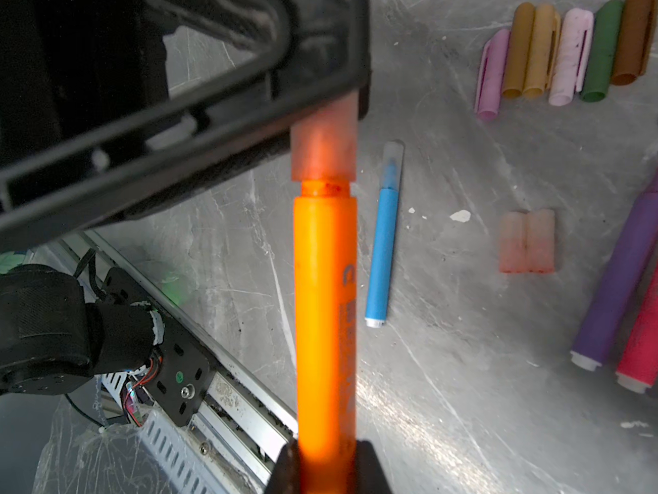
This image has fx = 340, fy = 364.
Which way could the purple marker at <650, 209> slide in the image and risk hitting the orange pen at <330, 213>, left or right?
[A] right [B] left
[B]
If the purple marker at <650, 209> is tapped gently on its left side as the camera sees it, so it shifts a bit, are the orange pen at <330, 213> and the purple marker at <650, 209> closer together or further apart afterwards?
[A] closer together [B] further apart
[B]
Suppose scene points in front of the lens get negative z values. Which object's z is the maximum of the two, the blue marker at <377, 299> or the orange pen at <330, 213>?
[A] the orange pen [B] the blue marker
[A]
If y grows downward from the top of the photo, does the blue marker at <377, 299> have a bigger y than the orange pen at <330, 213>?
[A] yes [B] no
[A]
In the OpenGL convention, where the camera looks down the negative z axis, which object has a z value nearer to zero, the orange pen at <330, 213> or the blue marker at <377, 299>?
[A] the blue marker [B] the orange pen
[B]
